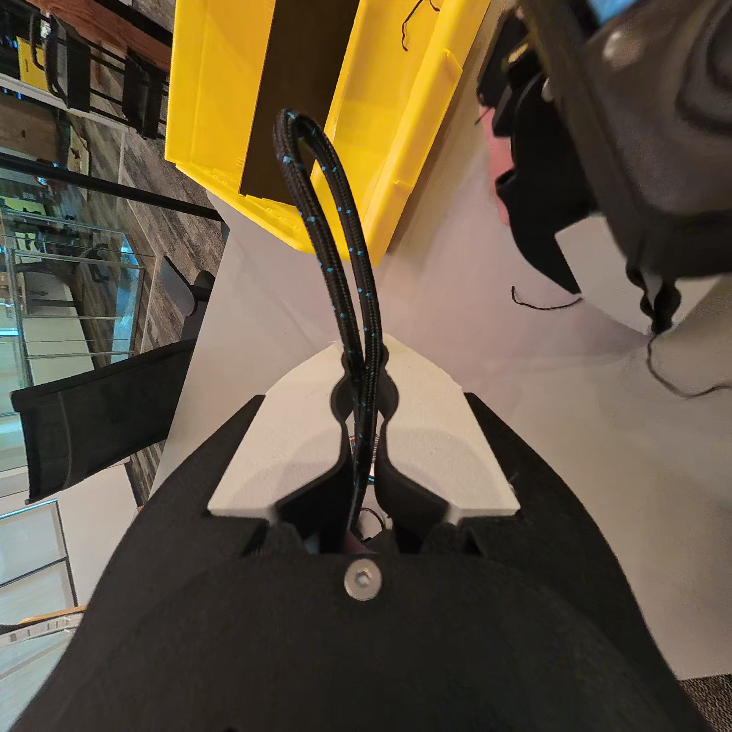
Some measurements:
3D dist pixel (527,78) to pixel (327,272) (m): 0.085
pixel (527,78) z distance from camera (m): 0.094
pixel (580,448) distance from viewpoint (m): 0.210
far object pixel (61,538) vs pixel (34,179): pixel (34,179)
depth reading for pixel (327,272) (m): 0.091
